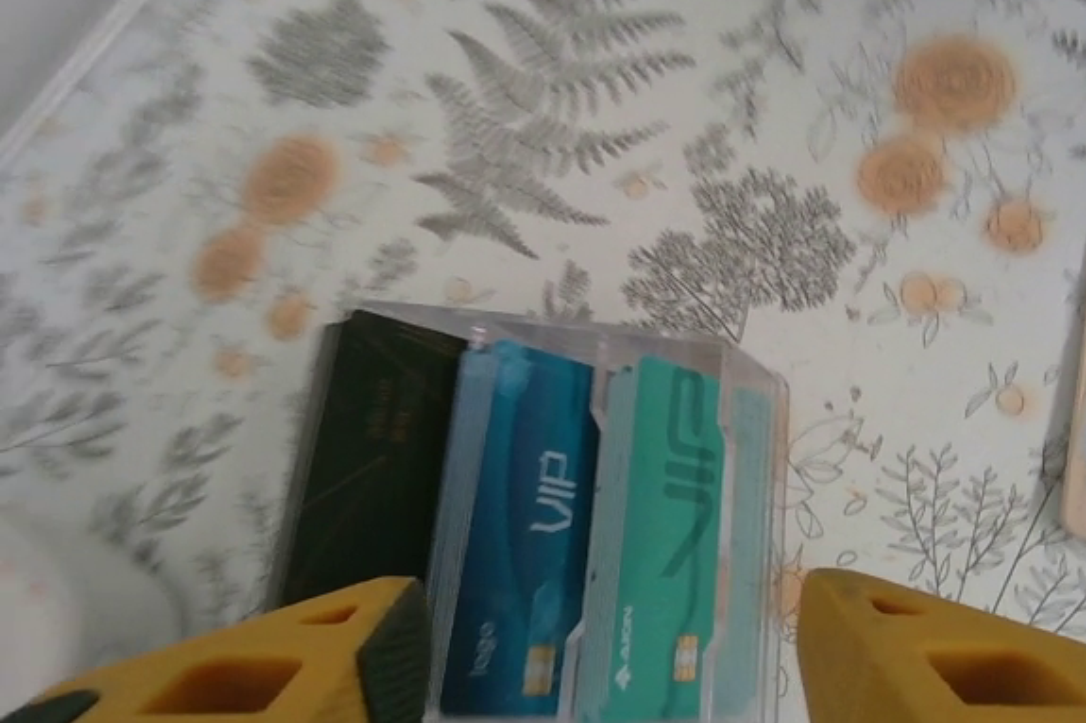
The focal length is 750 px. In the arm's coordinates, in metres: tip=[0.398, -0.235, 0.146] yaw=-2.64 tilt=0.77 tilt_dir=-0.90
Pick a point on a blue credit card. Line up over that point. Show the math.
Blue credit card: pixel (526, 546)
Going straight down, the gripper lands at: (680, 592)
Error right in the picture ≈ -0.037 m
Error up in the picture ≈ 0.012 m
Picture right, in the arm's axes = (cos(yaw), sin(yaw)) = (cos(-2.64), sin(-2.64)) = (-0.877, -0.481)
Picture up, in the arm's axes = (-sin(yaw), cos(yaw)) = (0.481, -0.877)
Move = error right × picture right + error up × picture up = -0.037 × (-0.877, -0.481) + 0.012 × (0.481, -0.877) = (0.038, 0.007) m
New position = tip + move = (0.398, -0.235) + (0.038, 0.007) = (0.436, -0.228) m
Distance to move = √(0.038² + 0.007²) = 0.039 m
Lined up before moving (within 0.02 m)? 0.039 ≥ 0.02, so no
